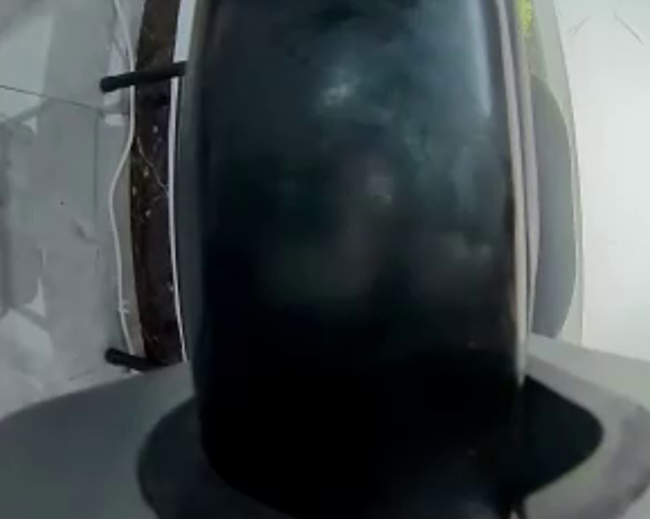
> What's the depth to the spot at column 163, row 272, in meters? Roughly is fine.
0.54 m from the camera.
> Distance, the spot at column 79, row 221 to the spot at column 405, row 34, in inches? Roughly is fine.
About 22 in.
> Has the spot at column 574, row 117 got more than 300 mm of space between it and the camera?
Yes
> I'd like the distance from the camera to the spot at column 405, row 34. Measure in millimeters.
Approximately 56 mm.
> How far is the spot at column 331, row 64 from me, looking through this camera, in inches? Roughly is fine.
About 2 in.
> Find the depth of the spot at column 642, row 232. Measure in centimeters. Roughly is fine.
About 55 cm.
